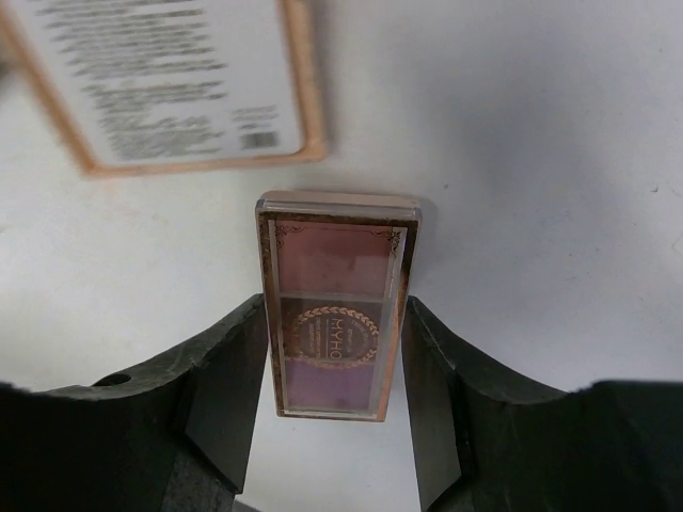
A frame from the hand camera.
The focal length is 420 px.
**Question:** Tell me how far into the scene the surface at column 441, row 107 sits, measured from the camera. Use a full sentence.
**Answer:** The z-distance from the camera to the surface at column 441, row 107 is 4.5 in.

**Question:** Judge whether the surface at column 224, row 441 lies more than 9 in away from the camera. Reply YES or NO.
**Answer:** NO

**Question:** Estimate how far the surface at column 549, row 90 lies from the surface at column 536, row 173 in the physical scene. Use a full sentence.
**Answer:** From the surface at column 536, row 173 to the surface at column 549, row 90 it is 0.9 in.

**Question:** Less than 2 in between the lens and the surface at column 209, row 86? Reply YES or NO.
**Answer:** NO

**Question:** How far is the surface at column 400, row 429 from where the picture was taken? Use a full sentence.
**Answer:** The distance between the lens and the surface at column 400, row 429 is 8.2 in.

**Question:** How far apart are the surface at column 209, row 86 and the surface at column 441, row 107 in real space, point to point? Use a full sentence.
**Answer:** As the crow flies, the surface at column 209, row 86 to the surface at column 441, row 107 is 2.4 in.

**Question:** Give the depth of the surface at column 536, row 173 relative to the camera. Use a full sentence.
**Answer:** The surface at column 536, row 173 has a depth from the camera of 4.8 in.

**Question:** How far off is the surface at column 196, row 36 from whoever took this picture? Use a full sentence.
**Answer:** Measured from the camera, the surface at column 196, row 36 is 3.6 in away.

